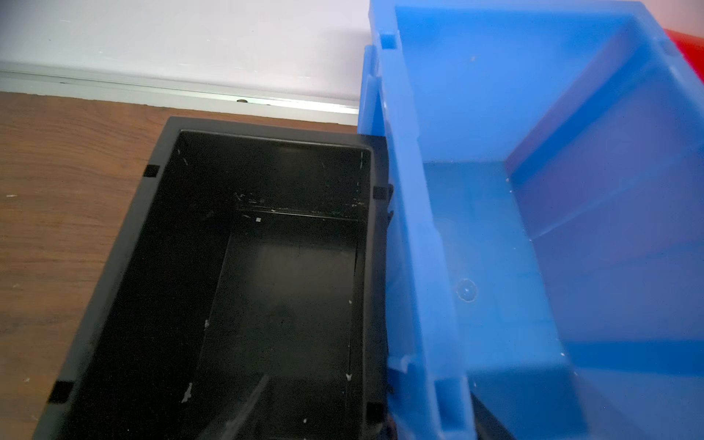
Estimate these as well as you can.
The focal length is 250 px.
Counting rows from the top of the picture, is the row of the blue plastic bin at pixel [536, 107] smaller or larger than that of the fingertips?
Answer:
Smaller
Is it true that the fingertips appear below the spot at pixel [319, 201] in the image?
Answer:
Yes
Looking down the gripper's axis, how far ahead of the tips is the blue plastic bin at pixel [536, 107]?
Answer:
5.8 inches
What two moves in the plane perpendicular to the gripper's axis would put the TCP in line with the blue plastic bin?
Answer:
Right 5.5 inches / up 3.4 inches
